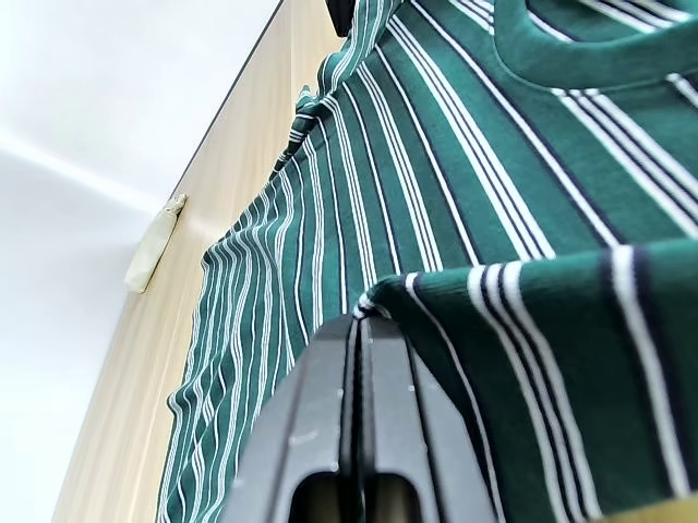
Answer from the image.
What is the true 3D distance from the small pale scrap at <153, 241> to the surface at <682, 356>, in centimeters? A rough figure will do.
About 75 centimeters.
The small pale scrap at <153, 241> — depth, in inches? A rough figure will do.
About 26 inches.
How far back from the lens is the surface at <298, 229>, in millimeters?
About 235 millimeters.
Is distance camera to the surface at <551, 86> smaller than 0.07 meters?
No.
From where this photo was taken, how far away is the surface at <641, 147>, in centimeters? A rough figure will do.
About 10 centimeters.
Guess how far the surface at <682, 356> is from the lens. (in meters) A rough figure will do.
About 0.07 meters.
